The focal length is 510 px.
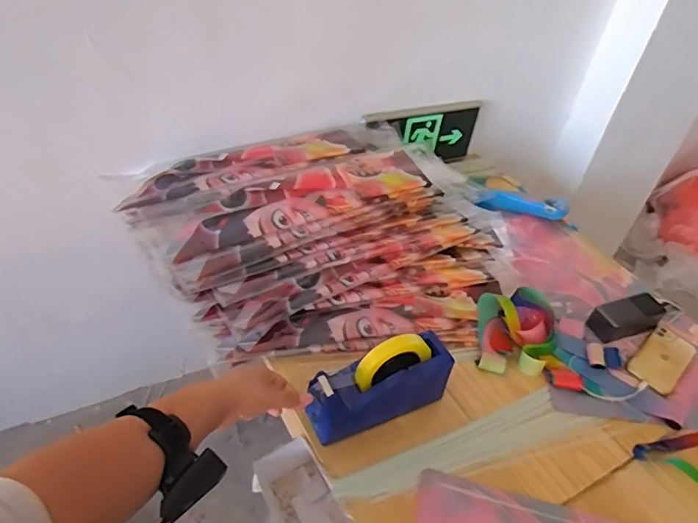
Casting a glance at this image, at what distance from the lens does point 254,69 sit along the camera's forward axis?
0.972 meters

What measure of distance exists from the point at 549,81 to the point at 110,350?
4.104 feet

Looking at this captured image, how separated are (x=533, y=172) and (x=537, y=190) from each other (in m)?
0.058

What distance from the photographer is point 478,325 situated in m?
0.900

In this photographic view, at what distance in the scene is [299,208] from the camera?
0.901 m

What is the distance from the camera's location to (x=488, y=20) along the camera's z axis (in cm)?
118.8

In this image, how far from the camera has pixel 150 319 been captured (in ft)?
3.577

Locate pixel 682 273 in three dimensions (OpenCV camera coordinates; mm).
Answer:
(1197, 44, 1837)

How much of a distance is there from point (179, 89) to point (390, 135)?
44.1 centimetres

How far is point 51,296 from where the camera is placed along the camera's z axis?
3.204 feet

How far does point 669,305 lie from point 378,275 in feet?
1.968

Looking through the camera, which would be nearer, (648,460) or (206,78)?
(648,460)

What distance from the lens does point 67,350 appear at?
1.046m

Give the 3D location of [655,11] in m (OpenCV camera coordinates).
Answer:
(0.712, -0.581, 1.187)

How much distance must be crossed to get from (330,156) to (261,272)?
295mm

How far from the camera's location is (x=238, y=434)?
125.7 cm

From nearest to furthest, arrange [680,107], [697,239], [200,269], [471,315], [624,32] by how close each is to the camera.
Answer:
[200,269], [471,315], [624,32], [680,107], [697,239]

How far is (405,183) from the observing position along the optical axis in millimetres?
964

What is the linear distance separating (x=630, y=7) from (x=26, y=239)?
4.600ft

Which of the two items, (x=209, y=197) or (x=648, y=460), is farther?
(x=209, y=197)

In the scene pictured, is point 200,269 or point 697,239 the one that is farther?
point 697,239

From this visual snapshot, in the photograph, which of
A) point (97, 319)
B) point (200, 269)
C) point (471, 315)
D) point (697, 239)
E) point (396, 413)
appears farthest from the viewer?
point (697, 239)

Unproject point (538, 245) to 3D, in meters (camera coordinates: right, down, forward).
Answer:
(0.401, -0.034, 1.085)
